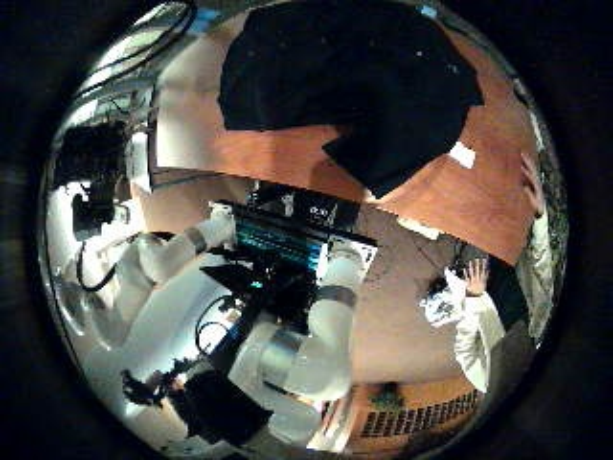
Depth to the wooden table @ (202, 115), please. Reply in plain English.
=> Looks like 0.316 meters.
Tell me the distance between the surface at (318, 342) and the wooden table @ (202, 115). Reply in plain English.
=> That's roughly 0.627 meters.
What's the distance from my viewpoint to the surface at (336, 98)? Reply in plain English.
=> 0.197 meters from the camera.
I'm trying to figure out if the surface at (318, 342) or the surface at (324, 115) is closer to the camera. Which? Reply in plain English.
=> The surface at (318, 342) is closer.
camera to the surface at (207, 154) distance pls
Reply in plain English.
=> That's 0.364 meters.
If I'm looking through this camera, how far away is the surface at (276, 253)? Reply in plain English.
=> 0.482 meters or so.
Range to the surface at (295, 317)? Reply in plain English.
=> Its depth is about 0.361 meters.
